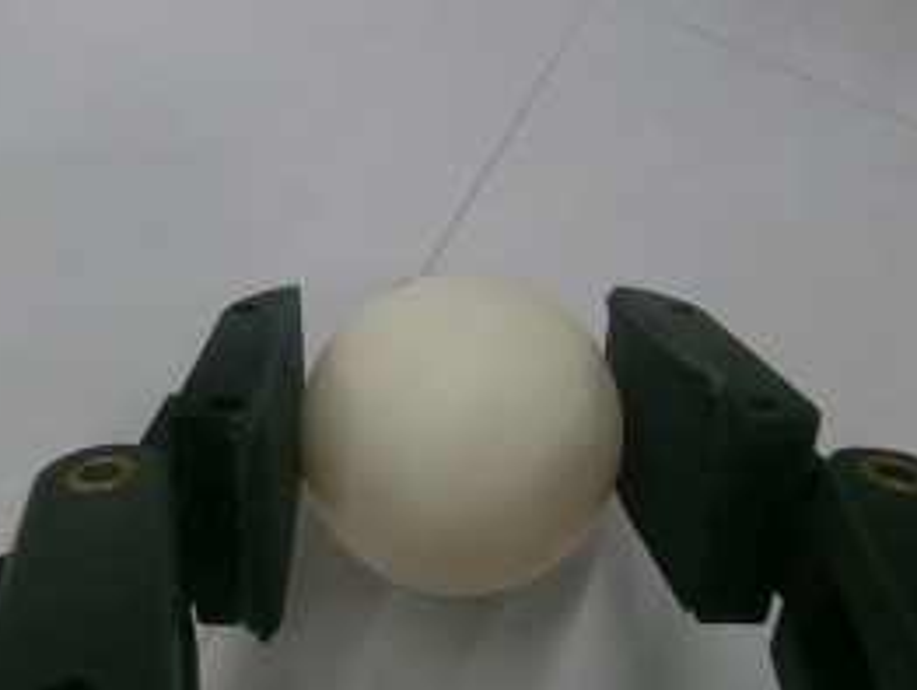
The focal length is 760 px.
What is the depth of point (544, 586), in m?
0.110
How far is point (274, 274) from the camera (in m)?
0.126
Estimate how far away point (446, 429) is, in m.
0.084
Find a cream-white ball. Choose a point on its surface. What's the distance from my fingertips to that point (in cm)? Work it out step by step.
Where the fingertips would meet: at (438, 383), depth ≈ 10.8 cm
Cream-white ball: at (463, 432), depth ≈ 8.4 cm
Ahead = object depth - fingertip depth = 8.4 - 10.8 = -2.4 cm
Right of the fingertips ≈ 0.2 cm
Down from the fingertips ≈ 0.6 cm
Distance = √(ahead² + right² + down²) = √((-2.4)² + 0.2² + 0.6²) = 2.5 cm
